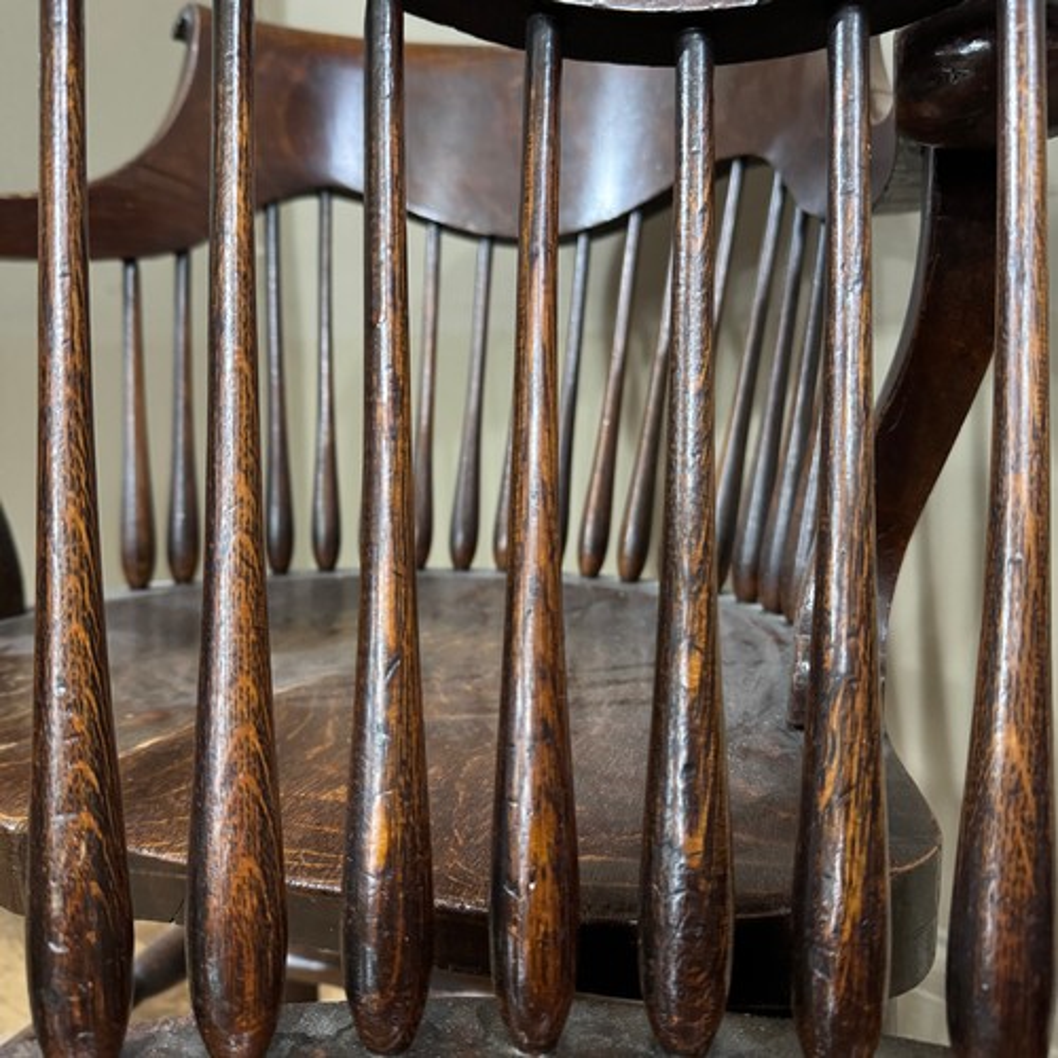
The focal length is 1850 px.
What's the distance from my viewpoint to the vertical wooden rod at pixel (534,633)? 439 mm
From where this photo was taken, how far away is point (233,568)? 434 mm
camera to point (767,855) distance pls 541 mm
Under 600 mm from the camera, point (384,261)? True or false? true
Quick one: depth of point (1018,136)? 426 mm
